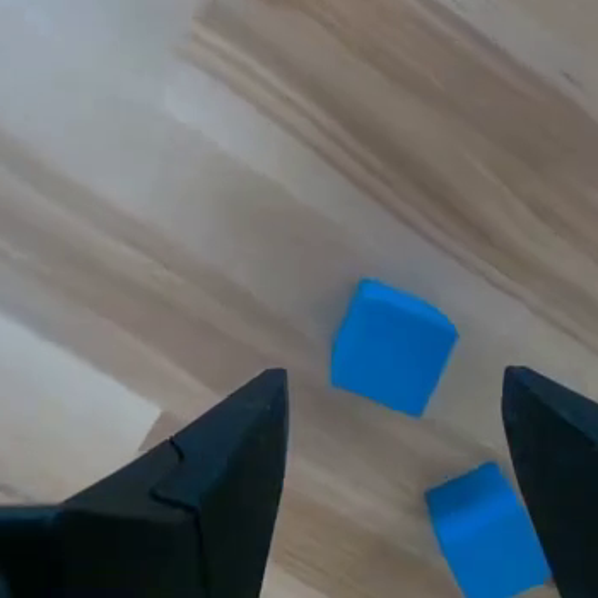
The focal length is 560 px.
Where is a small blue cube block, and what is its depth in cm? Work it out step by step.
Pixel: (397, 335)
Endpoints: (341, 326), (441, 370)
Size in pixels = √((441 − 341)² + (370 − 326)²) = 109 px
Actual size ≈ 3.4 cm
Distance = focal length × actual size / size in pixels = 560 × 3.4 / 109 = 17.5 cm
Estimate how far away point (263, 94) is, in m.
0.18
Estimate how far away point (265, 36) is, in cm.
17.4
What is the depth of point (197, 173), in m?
0.18
